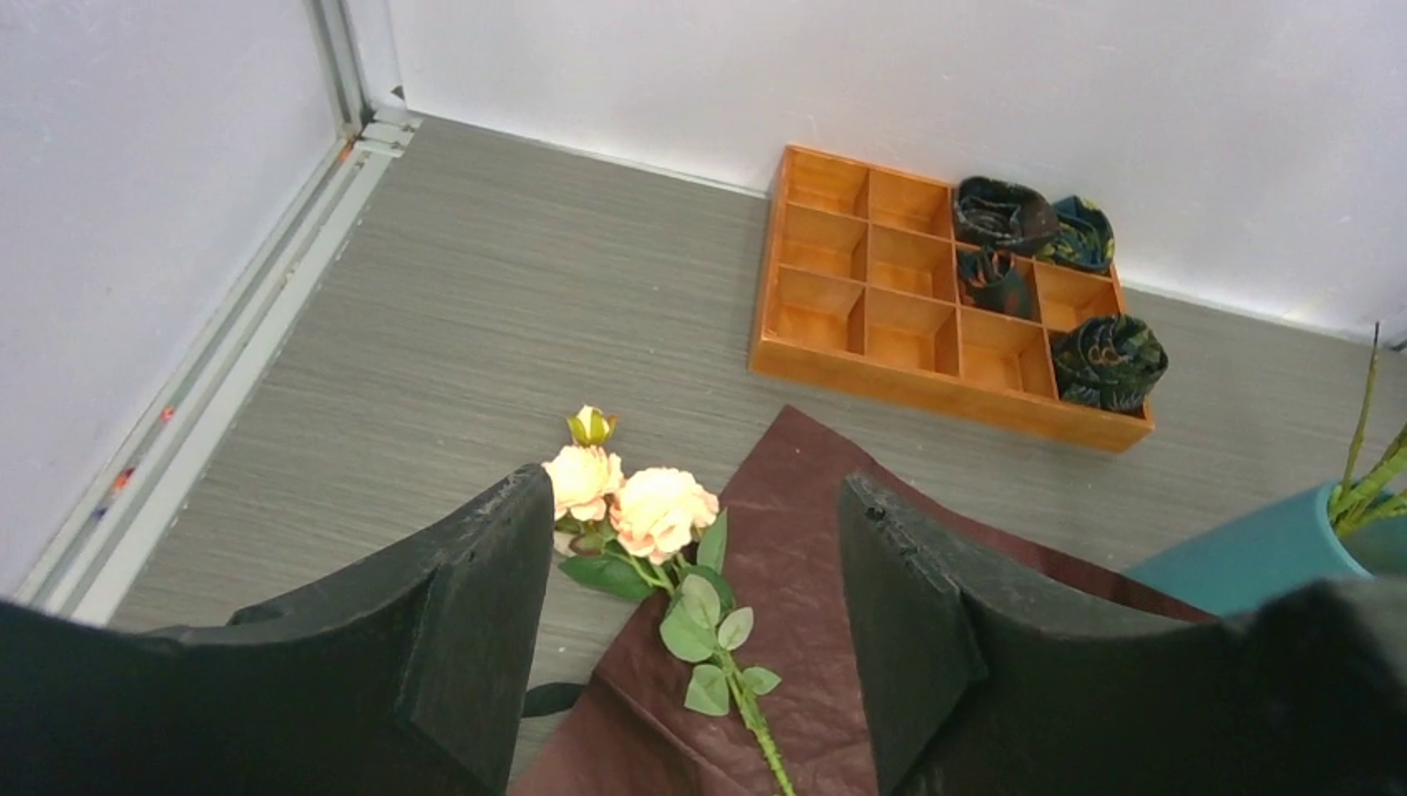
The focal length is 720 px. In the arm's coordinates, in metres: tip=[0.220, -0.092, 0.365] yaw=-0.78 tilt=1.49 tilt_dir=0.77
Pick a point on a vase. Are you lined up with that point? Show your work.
Vase: pixel (1273, 551)
Where the gripper would land if lowered vertically: (593, 748)
Error right in the picture ≈ 0.347 m
Error up in the picture ≈ 0.083 m
Picture right, in the arm's axes = (cos(yaw), sin(yaw)) = (cos(-0.78), sin(-0.78)) = (0.711, -0.703)
Picture up, in the arm's axes = (-sin(yaw), cos(yaw)) = (0.703, 0.711)
Move = error right × picture right + error up × picture up = 0.347 × (0.711, -0.703) + 0.083 × (0.703, 0.711) = (0.305, -0.185) m
Target = tip + move = (0.220, -0.092) + (0.305, -0.185) = (0.525, -0.277) m
Distance to move = √(0.305² + (-0.185)²) = 0.357 m
Lined up (within 0.02 m)? 0.357 ≥ 0.02, so no
